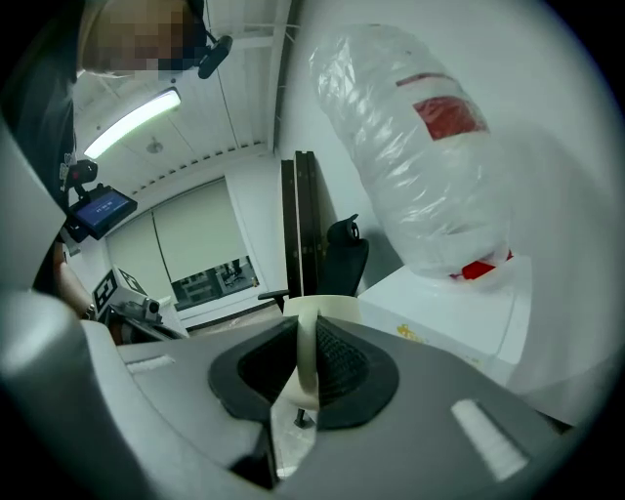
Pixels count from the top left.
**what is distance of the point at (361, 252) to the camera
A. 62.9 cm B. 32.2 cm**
A.

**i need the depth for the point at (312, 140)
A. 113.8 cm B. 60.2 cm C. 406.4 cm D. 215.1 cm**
A.

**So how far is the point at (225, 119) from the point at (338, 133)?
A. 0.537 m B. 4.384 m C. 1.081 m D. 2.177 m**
D.

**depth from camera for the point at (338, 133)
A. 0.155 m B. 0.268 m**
B.

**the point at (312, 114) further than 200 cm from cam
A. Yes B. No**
B.

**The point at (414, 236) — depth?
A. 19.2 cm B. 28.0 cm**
A.

